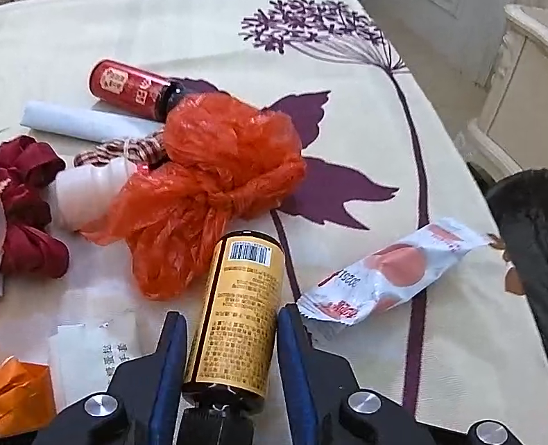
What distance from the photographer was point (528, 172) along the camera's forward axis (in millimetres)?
322

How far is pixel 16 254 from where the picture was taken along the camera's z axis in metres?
0.134

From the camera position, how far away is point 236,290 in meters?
0.120

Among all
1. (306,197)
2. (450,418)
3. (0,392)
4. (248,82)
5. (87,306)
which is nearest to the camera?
(0,392)

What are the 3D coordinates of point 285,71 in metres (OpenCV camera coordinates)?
(0.008, -0.092, 0.249)

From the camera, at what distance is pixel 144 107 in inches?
8.04

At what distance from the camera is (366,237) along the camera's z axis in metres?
0.170

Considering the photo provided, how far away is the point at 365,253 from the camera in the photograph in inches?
6.53

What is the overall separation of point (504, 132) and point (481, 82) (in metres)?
0.732

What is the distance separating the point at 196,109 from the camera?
6.00 inches

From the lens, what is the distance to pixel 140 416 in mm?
76

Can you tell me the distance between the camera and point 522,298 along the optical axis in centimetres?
15.9

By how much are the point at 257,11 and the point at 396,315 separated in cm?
26.4

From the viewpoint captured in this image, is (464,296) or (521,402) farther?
(464,296)

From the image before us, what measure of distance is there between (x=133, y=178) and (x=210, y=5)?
0.775 ft

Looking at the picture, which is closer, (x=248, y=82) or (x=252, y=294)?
(x=252, y=294)

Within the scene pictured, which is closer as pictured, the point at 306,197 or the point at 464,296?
the point at 464,296

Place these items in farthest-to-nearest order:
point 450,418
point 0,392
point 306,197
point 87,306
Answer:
1. point 306,197
2. point 87,306
3. point 450,418
4. point 0,392

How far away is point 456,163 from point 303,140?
0.082m

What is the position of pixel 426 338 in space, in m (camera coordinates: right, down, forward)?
(0.056, 0.041, 0.143)

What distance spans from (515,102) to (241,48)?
0.842 metres

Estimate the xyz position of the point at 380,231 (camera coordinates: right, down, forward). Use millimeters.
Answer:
(44, 4, 172)

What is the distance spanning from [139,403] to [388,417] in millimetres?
50
